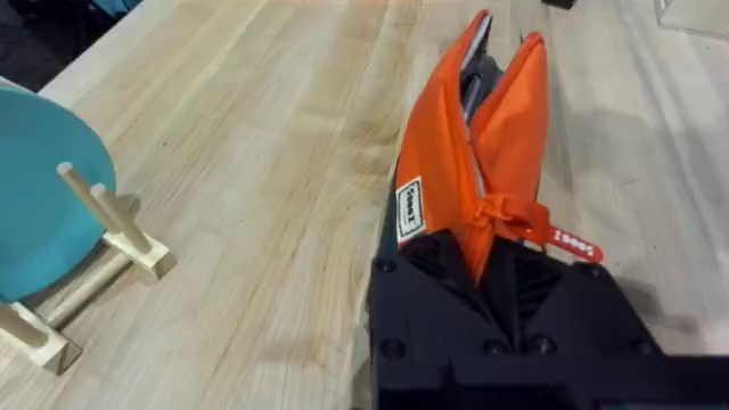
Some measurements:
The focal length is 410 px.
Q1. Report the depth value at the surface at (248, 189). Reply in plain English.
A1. The distance from the camera to the surface at (248, 189) is 30 centimetres.

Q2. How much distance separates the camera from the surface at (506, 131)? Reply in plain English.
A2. Seen from the camera, the surface at (506, 131) lies at a depth of 21 centimetres.

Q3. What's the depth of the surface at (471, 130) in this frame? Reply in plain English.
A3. The distance from the camera to the surface at (471, 130) comes out to 20 centimetres.

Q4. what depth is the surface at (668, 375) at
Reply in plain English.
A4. The camera is separated from the surface at (668, 375) by 10 centimetres.

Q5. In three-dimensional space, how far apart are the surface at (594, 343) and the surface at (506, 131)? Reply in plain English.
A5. Straight-line distance, the surface at (594, 343) to the surface at (506, 131): 11 centimetres.

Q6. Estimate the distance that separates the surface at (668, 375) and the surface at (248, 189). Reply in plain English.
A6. The distance separating the surface at (668, 375) and the surface at (248, 189) is roughly 26 centimetres.

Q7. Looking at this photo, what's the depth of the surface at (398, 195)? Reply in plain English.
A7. The image puts the surface at (398, 195) at a depth of 22 centimetres.

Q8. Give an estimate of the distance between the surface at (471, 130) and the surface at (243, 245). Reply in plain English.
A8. The surface at (243, 245) lies at a distance from the surface at (471, 130) of about 16 centimetres.

